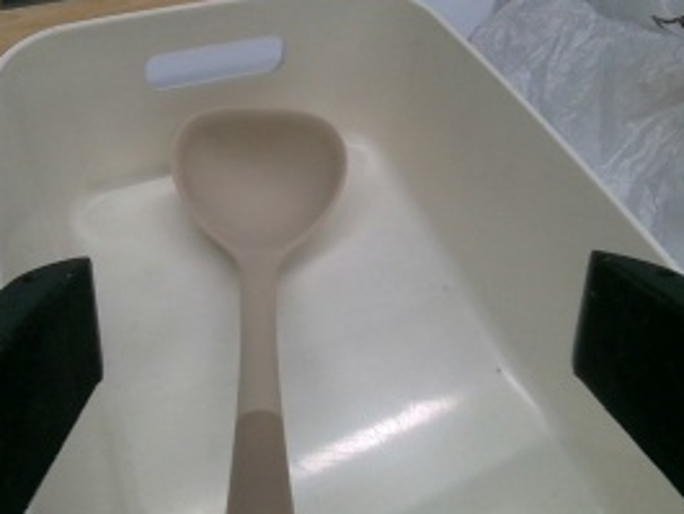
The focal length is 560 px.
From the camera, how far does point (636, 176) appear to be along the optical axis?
0.360 m

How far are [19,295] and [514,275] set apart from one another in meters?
0.221

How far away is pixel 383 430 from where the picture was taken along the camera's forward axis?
9.55 inches

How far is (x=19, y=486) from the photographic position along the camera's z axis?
2.70 inches

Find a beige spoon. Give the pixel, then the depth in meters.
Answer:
(259, 275), 0.245 meters

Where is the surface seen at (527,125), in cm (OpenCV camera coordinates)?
(7.4, -5.3, 23.5)

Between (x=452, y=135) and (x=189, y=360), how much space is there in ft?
0.532

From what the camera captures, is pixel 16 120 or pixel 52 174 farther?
pixel 52 174

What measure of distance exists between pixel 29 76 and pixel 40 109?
16 millimetres

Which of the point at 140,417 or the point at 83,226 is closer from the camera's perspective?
the point at 140,417

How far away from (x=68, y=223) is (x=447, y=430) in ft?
0.676

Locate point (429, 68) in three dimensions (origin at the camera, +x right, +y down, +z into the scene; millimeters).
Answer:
(42, -92, 277)

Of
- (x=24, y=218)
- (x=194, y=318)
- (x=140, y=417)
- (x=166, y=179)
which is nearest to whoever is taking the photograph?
(x=24, y=218)

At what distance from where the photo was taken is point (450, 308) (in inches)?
11.12

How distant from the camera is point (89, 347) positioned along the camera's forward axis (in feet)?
0.287

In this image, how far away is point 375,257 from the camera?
293 millimetres

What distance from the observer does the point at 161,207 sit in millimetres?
290

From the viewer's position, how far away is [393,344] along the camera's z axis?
0.266 metres
